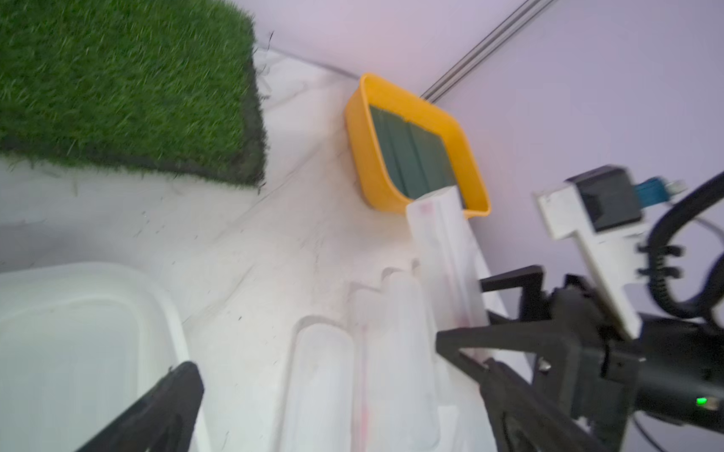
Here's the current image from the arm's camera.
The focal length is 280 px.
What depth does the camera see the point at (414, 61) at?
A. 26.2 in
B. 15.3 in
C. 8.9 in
A. 26.2 in
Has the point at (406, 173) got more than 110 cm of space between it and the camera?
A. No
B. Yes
A. No
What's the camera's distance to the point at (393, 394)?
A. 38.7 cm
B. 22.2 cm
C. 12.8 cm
A. 38.7 cm
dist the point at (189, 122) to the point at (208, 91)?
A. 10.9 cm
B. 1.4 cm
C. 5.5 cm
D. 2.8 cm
C. 5.5 cm
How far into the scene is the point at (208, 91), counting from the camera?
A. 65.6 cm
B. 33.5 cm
B. 33.5 cm
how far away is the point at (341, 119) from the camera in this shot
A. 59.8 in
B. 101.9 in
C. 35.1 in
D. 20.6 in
D. 20.6 in
